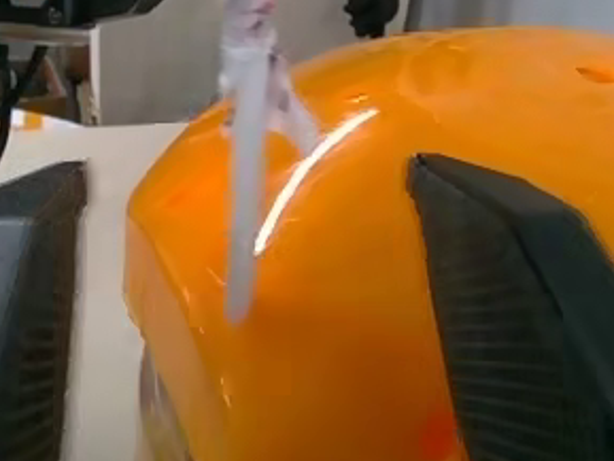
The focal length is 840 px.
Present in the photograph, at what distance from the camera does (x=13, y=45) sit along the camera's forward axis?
0.950 ft

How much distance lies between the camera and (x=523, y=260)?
0.076m

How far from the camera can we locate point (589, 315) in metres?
0.070

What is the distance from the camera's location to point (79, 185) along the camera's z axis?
0.101 metres

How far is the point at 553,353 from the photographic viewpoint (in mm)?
71
